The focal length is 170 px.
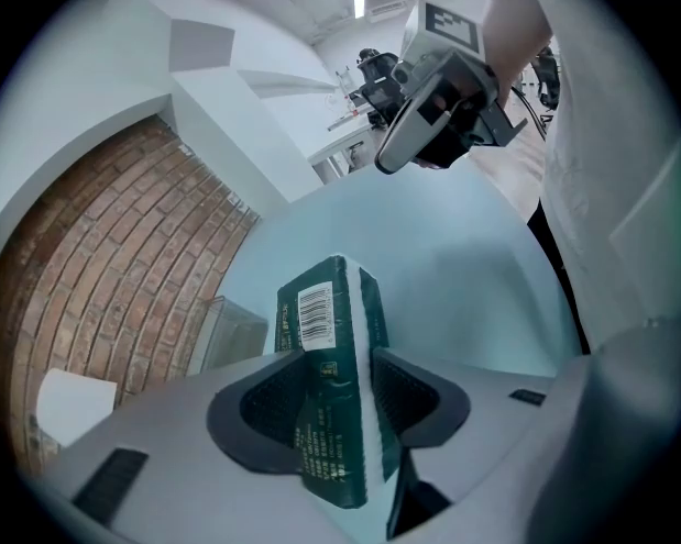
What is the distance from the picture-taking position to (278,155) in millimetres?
651

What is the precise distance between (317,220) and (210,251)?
0.437 metres

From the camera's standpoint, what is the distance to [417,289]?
0.621ft

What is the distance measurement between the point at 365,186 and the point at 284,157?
0.562 m

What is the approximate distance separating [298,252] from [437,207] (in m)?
0.290

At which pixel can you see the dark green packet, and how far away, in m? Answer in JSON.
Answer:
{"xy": [319, 308], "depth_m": 0.101}

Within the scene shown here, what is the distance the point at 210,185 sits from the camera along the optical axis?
0.532 metres

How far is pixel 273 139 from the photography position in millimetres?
627

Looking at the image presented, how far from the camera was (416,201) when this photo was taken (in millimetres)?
269

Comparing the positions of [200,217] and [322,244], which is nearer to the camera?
[322,244]

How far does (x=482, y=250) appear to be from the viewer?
0.168 meters

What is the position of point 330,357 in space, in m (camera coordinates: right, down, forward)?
(-0.006, 0.048, 0.087)

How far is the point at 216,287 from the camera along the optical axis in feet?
1.693

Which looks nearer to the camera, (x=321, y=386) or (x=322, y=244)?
(x=321, y=386)

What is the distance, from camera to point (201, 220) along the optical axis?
498mm

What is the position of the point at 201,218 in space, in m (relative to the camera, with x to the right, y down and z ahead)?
(-0.518, -0.200, 0.497)

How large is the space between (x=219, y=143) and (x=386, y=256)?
0.729 metres

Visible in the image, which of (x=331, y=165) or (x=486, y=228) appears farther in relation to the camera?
(x=331, y=165)
